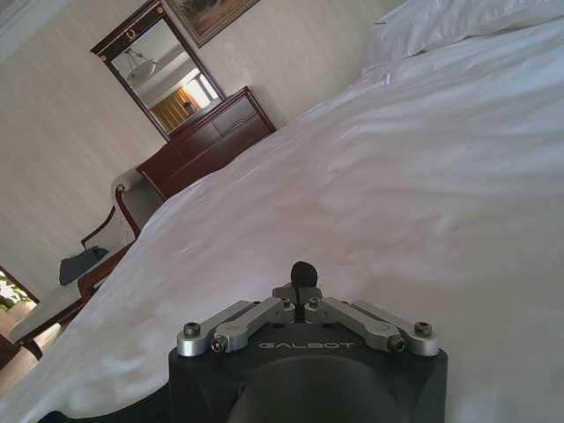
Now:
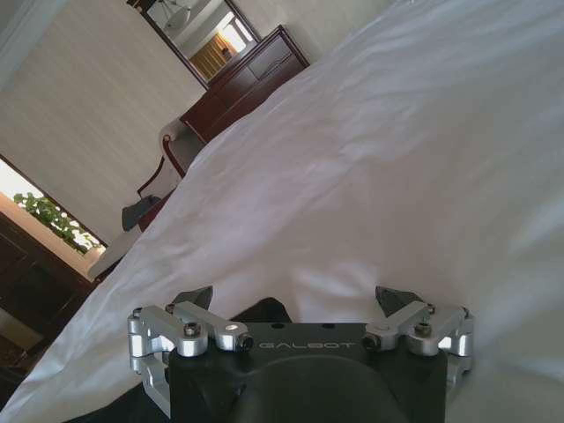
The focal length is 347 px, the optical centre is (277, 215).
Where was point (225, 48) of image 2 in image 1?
[188, 102]
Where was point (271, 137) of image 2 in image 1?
[246, 214]
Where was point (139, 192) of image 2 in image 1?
[83, 242]
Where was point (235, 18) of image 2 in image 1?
[200, 75]
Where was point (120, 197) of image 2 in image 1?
[60, 247]
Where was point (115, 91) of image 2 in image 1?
[67, 135]
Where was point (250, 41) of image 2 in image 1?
[215, 99]
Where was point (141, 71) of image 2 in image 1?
[99, 118]
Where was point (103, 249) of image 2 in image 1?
[33, 305]
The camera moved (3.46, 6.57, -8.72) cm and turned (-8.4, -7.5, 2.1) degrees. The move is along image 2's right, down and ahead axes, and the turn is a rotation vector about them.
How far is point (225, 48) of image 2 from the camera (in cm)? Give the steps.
Same point in image 1: (188, 102)
Lens distortion: small
With the camera's turn undone = (188, 102) rotated by (8.4, 7.5, -2.1) degrees = (226, 49)
Parallax in x = 226 - 225 = 1 px, too small to triangulate
Depth by eye ≈ 313.6 cm
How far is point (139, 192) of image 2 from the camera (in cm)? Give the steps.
Same point in image 1: (83, 242)
Lens distortion: small
With the camera's turn undone = (83, 242) rotated by (8.4, 7.5, -2.1) degrees = (139, 197)
Parallax in y = 197 - 192 = 5 px, too small to triangulate
Depth by eye ≈ 385.3 cm
